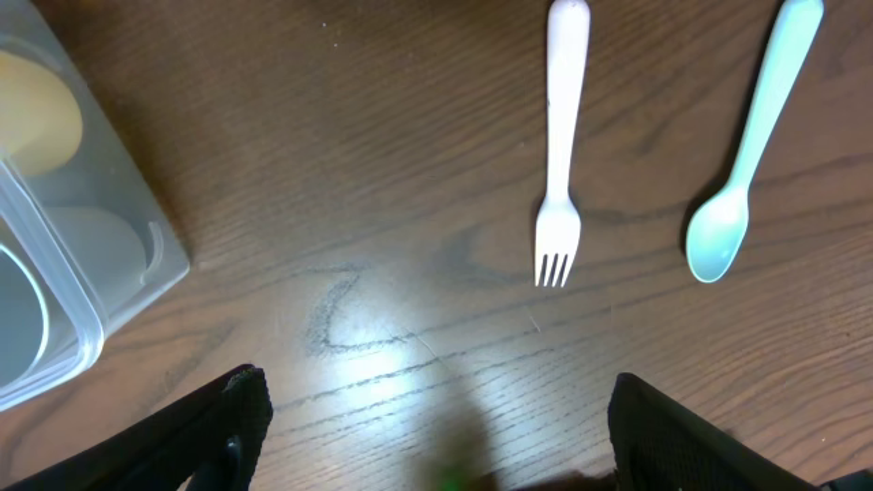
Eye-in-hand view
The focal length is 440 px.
From the hand's current position, the fork is to the right.
To line the gripper up with the container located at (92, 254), it needs to move 14.6cm to the left.
Measured at the fingertips, my distance to the pale blue spoon is 23.2cm.
Depth-wise, along the approach, the fork lies in front of the fingers by 16.2cm.
Ignoring sideways offset, the container is ahead of the fingertips along the gripper's axis by 9.6cm.
